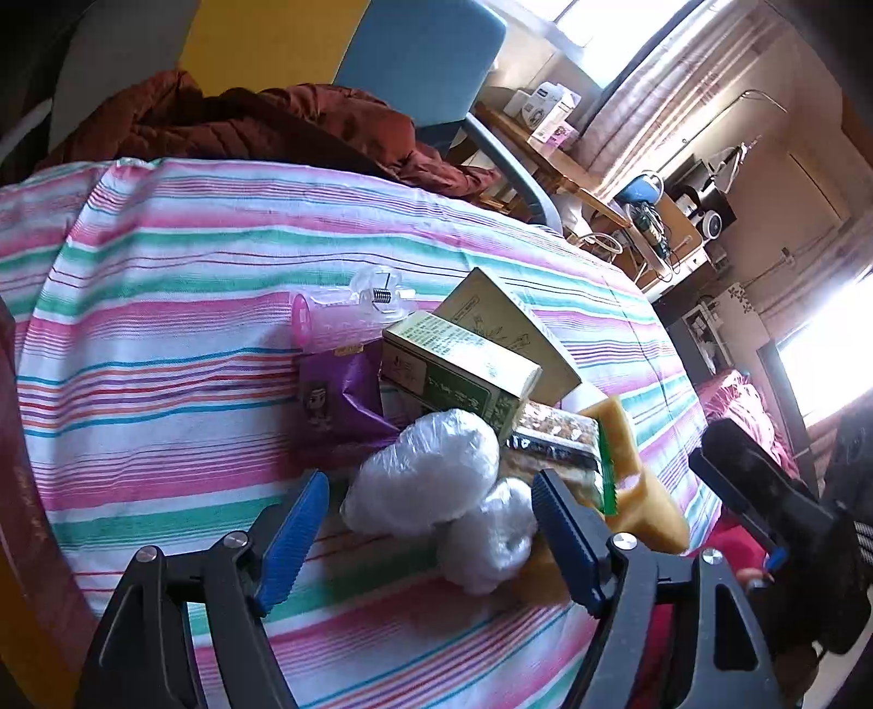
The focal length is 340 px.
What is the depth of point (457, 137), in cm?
73.1
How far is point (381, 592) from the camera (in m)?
0.134
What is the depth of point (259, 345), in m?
0.162
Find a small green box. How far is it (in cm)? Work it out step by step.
Location: (441, 362)
Edge pixels: (384, 337), (521, 404)
Apparent size = √((521 - 384)² + (404 - 337)²) = 153 px
Physical size ≈ 6.6 cm
Depth = focal length × physical size / apparent size = 340 × 6.6 / 153 = 14.7 cm
